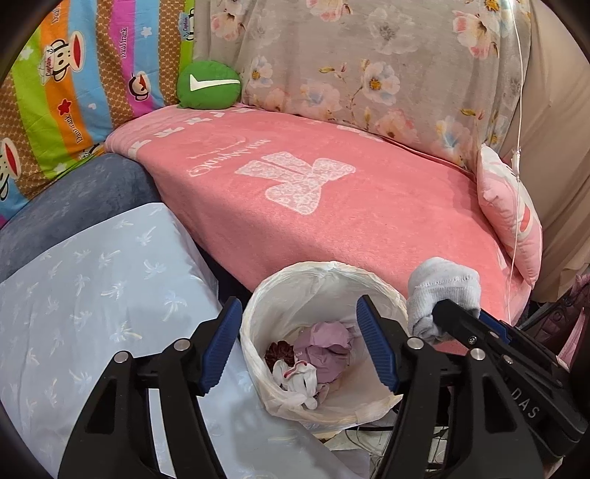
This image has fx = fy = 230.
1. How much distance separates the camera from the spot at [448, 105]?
581 mm.
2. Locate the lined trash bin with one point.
[325, 273]
